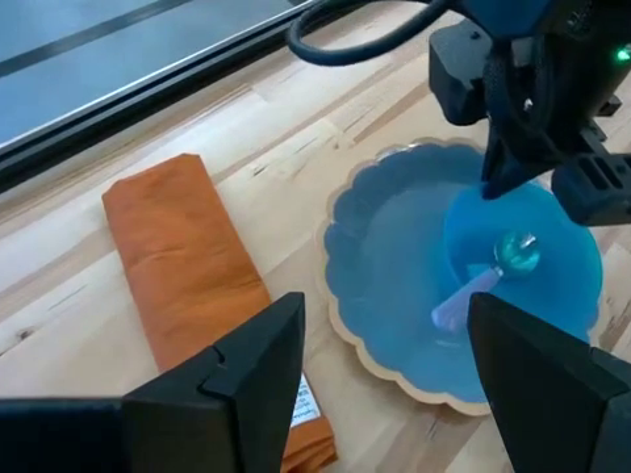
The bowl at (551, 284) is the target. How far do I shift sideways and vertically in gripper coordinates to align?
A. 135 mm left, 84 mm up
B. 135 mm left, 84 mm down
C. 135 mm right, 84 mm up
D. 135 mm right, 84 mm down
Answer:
D
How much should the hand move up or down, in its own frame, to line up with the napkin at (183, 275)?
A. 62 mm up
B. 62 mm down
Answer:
B
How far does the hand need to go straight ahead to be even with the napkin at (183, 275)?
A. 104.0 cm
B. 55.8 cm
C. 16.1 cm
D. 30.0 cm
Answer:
C
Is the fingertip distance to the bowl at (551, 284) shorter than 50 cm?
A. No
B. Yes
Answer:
B
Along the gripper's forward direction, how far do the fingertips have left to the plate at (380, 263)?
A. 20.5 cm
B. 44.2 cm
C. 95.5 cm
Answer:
A
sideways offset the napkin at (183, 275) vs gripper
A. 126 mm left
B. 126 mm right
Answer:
A
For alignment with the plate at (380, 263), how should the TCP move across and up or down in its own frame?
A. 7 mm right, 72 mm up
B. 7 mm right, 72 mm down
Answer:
B
